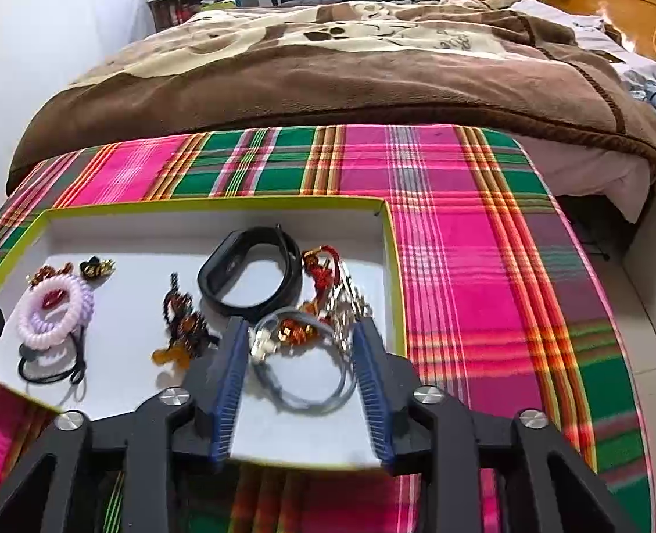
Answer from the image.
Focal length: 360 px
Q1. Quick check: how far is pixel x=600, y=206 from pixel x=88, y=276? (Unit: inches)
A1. 51.0 inches

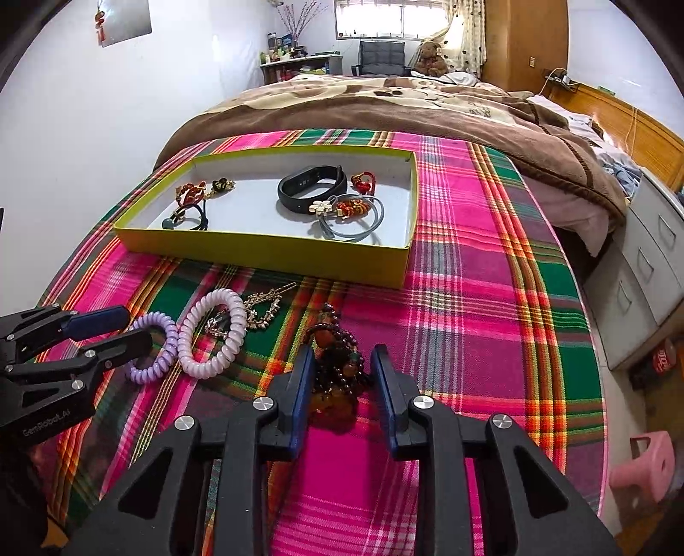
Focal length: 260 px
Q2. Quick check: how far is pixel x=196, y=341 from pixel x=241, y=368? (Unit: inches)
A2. 1.5 inches

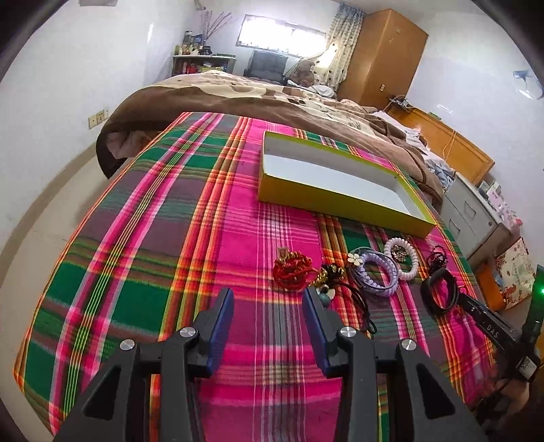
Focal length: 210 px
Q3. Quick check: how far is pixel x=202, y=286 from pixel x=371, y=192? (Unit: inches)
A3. 11.9 inches

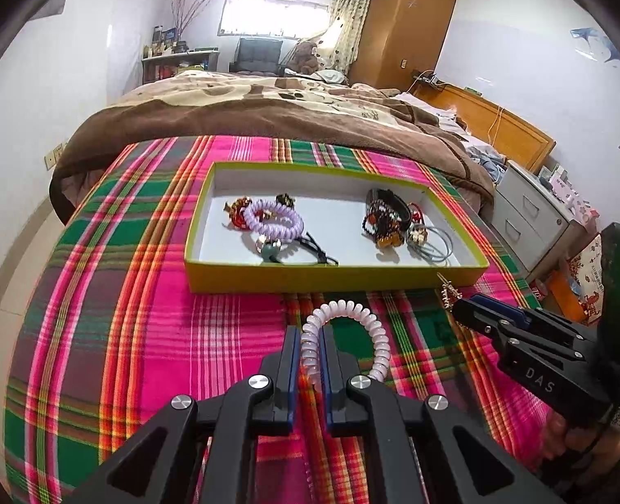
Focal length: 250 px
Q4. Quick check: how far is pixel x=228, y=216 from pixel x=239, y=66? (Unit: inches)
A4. 103.8 inches

